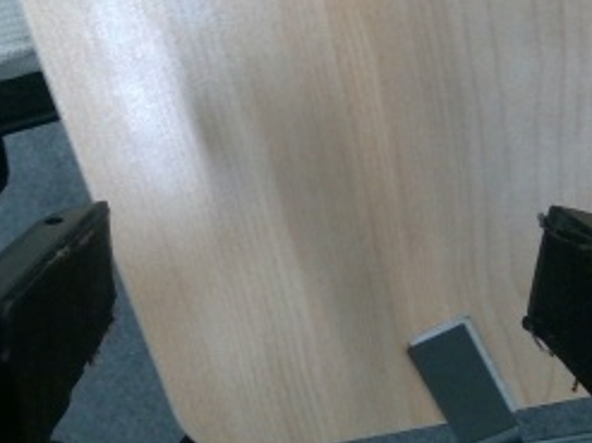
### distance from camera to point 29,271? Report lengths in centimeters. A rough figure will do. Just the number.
7

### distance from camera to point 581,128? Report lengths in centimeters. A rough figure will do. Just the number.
15

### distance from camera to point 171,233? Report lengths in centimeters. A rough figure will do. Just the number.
16

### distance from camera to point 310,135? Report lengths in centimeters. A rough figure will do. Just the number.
15

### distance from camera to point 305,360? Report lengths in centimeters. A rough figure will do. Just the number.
17

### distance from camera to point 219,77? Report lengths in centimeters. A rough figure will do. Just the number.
14

